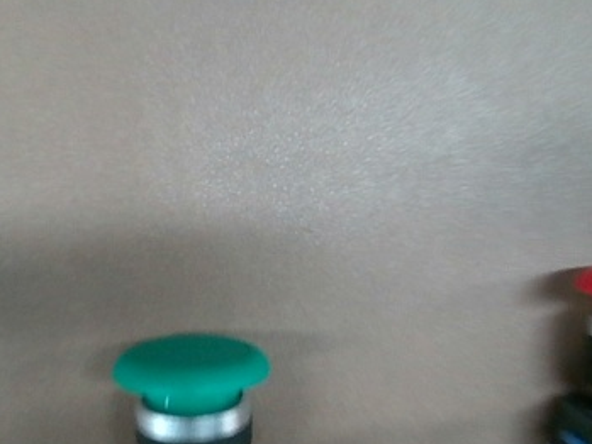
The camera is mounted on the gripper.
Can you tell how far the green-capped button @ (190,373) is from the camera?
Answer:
6.1 inches.
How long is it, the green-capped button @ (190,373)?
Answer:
1.5 inches.
